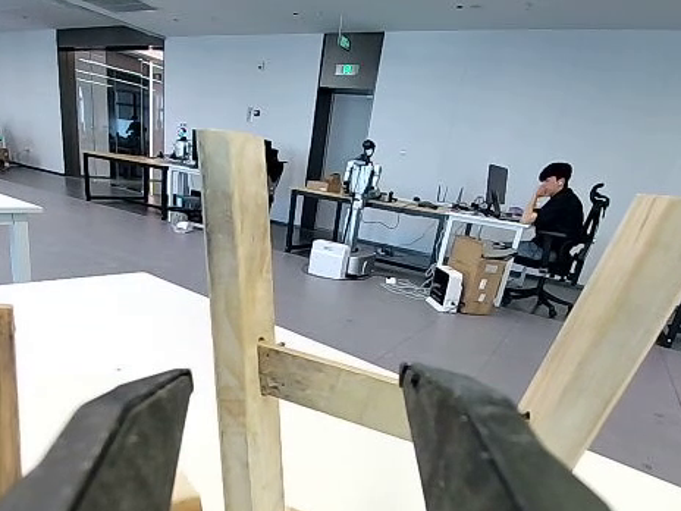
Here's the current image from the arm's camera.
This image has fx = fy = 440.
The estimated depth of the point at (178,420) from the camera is 85 mm.
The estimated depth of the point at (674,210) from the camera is 146 mm.
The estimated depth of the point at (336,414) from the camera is 189 mm.
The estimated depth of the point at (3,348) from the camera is 171 mm.
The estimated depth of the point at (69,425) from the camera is 64 mm.
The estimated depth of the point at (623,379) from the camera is 150 mm.
